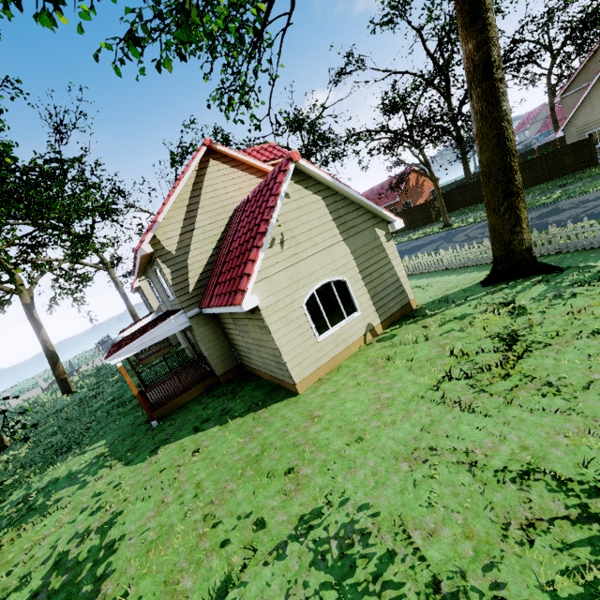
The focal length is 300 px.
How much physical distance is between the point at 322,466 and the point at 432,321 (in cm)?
617

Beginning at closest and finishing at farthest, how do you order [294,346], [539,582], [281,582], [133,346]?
1. [539,582]
2. [281,582]
3. [294,346]
4. [133,346]

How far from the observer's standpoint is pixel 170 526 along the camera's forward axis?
20.4 feet

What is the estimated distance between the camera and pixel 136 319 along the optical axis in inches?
1898

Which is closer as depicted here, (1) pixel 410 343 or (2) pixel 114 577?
(2) pixel 114 577

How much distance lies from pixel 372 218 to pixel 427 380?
241 inches

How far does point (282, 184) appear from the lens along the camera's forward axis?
874 cm

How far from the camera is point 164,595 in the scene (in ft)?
15.8

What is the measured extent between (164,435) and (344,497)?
308 inches

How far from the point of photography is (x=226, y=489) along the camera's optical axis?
6.53 meters

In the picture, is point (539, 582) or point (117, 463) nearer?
point (539, 582)

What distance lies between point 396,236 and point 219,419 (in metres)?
31.0

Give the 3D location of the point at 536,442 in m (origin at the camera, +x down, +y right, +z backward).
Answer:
(2.18, 3.62, -4.58)

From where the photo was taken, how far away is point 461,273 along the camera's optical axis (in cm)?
1342

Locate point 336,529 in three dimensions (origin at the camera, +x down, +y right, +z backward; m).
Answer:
(3.52, 0.55, -4.61)

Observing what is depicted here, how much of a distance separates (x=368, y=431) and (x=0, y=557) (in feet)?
33.0

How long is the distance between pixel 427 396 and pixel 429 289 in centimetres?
752

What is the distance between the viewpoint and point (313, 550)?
445 centimetres

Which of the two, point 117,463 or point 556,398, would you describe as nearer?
point 556,398

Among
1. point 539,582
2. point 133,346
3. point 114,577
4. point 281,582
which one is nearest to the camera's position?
point 539,582

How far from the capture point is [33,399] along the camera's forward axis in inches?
1193

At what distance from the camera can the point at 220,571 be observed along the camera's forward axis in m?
4.79

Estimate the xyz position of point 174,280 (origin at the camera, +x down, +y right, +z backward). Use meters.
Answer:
(-0.78, -5.06, -12.12)
